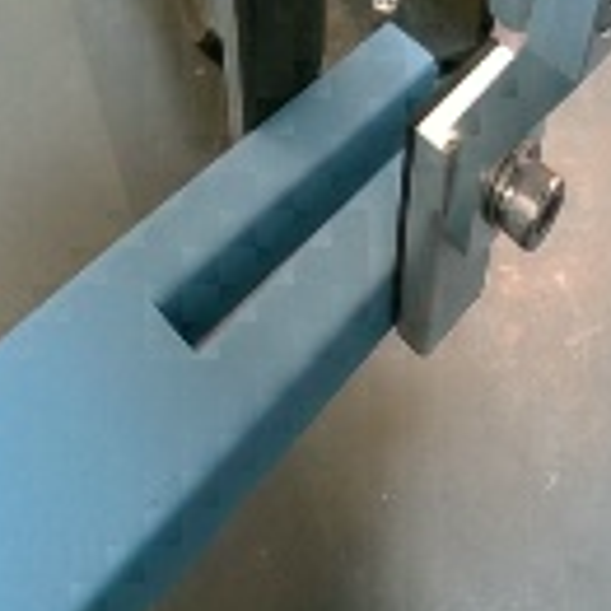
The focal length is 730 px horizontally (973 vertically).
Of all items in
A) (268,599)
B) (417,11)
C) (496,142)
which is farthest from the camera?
(417,11)

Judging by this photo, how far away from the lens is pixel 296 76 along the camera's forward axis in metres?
0.158

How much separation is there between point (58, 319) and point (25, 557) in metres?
0.033

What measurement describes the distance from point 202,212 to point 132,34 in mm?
150

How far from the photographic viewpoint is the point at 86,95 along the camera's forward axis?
0.255 metres

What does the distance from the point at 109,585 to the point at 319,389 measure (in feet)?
0.145

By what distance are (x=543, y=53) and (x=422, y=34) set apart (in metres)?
0.140

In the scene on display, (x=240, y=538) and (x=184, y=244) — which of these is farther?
(x=240, y=538)

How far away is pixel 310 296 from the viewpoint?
0.438ft

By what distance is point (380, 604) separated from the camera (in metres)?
0.168

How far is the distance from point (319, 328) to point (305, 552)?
0.061 metres

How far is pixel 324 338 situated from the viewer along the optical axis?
13.0cm

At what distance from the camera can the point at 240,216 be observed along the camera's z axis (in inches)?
5.61

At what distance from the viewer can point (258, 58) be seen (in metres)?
0.148

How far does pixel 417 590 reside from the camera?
17.0cm

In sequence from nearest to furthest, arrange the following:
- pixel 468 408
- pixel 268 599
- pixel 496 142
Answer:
pixel 496 142, pixel 268 599, pixel 468 408

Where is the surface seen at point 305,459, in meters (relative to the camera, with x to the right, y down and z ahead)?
(0.000, 0.030, 0.187)

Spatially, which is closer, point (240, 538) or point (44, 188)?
point (240, 538)

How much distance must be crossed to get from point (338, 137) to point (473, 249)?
0.038 meters

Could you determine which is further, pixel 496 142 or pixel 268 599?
pixel 268 599

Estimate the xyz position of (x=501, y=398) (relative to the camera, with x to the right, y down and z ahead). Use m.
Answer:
(0.053, 0.019, 0.196)

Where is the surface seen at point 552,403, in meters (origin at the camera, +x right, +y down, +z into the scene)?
(0.067, 0.020, 0.195)

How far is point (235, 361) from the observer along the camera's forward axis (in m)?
0.126
